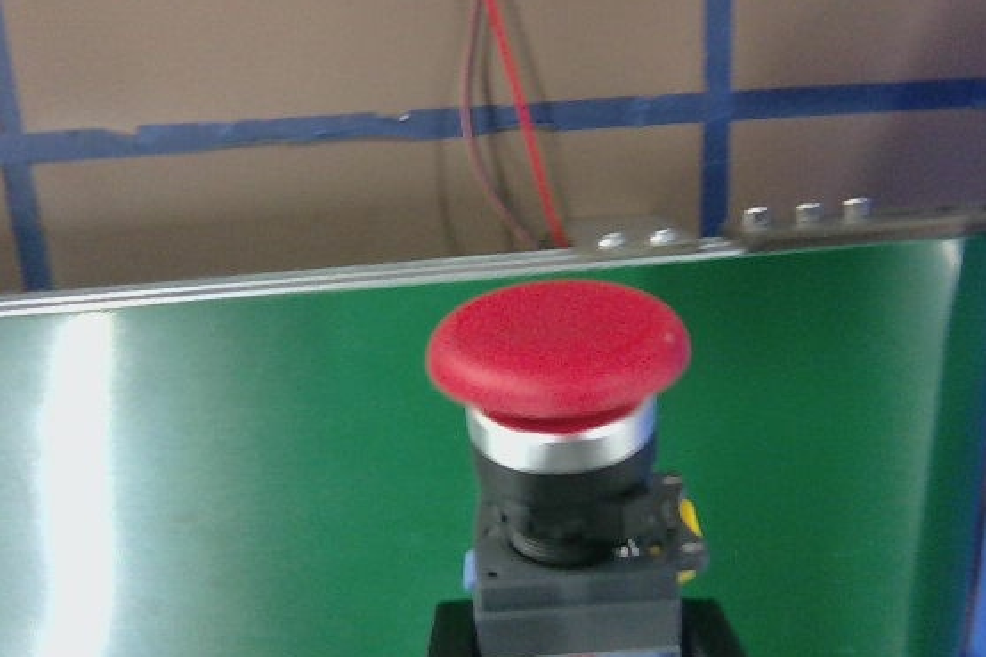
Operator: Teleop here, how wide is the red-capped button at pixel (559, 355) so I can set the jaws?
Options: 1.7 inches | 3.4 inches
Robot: 1.7 inches
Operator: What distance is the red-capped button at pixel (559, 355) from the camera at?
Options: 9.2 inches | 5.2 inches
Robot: 5.2 inches
